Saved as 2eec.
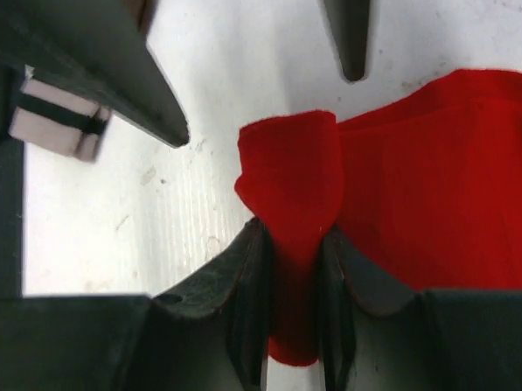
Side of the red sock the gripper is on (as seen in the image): left
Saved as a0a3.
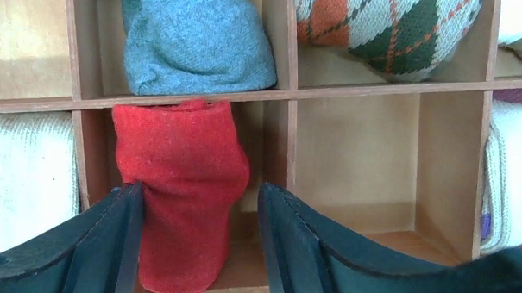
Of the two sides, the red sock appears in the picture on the left.
